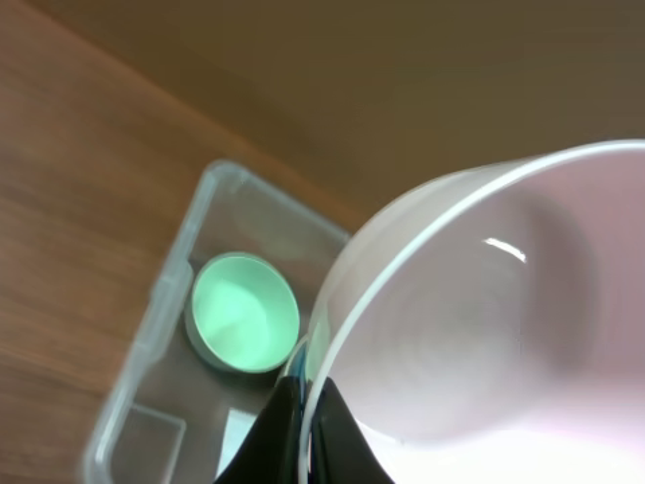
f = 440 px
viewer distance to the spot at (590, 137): 0.570 m
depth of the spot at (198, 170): 0.537 m
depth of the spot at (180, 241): 0.320 m
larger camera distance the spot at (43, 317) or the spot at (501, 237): The spot at (43, 317)
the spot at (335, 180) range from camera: 0.674 m
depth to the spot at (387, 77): 0.528 m
